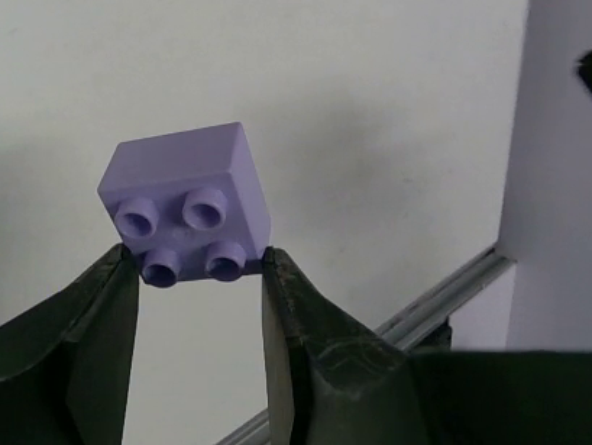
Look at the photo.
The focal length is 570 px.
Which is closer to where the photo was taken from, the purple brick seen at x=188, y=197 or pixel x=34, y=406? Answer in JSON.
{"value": "pixel x=34, y=406"}
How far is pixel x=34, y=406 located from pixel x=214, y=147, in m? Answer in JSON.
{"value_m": 0.07}
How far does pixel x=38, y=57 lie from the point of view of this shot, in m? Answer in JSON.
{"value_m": 0.24}
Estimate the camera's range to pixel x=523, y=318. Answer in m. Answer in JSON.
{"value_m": 0.84}
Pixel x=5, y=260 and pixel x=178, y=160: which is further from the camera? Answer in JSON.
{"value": "pixel x=5, y=260"}
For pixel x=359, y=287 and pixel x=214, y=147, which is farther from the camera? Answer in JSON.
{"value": "pixel x=359, y=287"}
